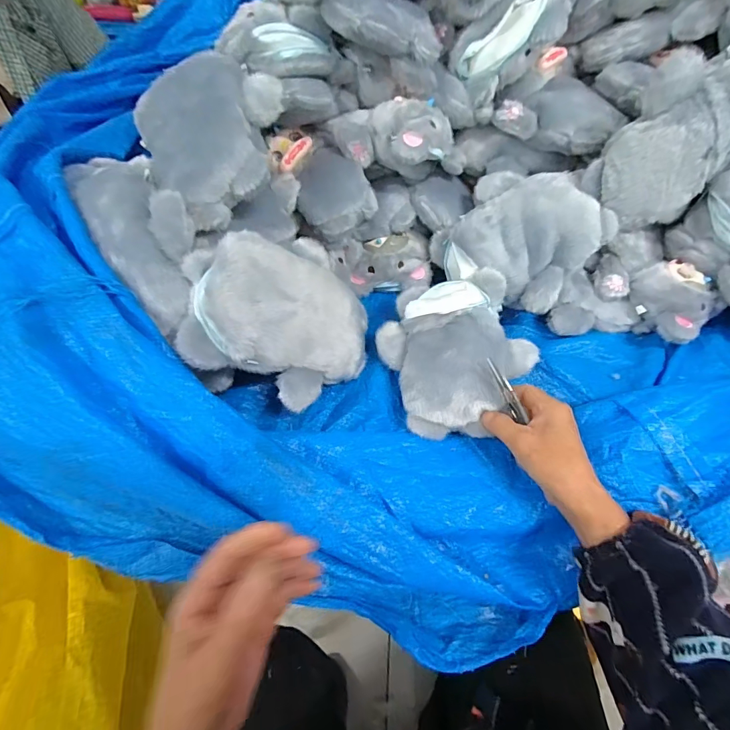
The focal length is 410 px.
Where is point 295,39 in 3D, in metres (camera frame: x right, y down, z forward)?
(-0.069, -0.337, 0.455)

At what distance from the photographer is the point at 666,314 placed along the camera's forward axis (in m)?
0.44

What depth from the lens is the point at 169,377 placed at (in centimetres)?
34.2

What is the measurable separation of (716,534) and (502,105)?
502 mm

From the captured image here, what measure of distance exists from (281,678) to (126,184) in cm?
50.2

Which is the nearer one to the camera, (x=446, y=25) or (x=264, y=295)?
(x=264, y=295)

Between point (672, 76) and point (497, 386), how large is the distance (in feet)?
1.08

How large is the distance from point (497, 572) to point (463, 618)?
0.06m

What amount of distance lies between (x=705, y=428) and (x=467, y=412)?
0.22 metres

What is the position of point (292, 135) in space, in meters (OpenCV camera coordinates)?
(-0.084, -0.275, 0.522)

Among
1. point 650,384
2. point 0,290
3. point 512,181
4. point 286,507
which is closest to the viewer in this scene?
point 286,507

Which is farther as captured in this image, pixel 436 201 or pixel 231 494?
pixel 436 201

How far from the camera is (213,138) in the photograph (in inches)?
15.16

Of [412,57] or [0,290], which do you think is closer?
[0,290]

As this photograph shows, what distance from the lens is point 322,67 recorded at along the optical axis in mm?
471

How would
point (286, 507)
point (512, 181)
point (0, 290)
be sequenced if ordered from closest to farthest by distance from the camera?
point (286, 507), point (0, 290), point (512, 181)

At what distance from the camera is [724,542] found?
31.4cm

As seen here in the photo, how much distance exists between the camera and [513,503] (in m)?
0.36

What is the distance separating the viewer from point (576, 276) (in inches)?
18.98

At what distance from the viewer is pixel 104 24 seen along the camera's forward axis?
4.432ft

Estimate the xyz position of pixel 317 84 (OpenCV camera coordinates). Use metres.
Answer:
(-0.048, -0.303, 0.468)

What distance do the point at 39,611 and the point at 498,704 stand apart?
68.4 centimetres

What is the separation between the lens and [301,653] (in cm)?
45.1
